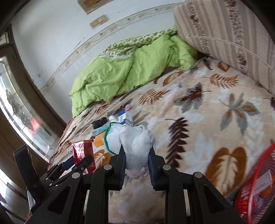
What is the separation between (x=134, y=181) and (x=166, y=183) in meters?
0.187

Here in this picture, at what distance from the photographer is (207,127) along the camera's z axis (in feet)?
0.722

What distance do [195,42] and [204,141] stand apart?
596mm

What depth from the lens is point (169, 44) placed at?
0.555 metres

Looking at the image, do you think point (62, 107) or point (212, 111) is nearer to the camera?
point (212, 111)

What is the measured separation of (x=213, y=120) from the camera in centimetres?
22.0

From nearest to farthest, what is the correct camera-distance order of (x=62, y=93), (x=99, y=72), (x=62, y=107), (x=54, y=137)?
(x=99, y=72)
(x=54, y=137)
(x=62, y=93)
(x=62, y=107)

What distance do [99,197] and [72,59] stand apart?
1202mm

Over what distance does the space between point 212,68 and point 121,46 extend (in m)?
0.702

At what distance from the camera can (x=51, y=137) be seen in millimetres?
883

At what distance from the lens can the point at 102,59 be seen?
0.681m

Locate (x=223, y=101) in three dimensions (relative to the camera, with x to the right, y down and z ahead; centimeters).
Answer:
(27.2, -5.2, 23.9)

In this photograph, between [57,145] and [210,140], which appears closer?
[210,140]

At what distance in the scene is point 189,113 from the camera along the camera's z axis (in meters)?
0.291

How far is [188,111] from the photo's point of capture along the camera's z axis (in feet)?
0.982

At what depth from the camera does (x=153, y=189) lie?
18.6cm

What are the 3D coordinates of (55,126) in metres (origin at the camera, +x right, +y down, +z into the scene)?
(-0.954, 0.095, 0.999)

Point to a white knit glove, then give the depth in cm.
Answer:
[135,146], 11.1 cm
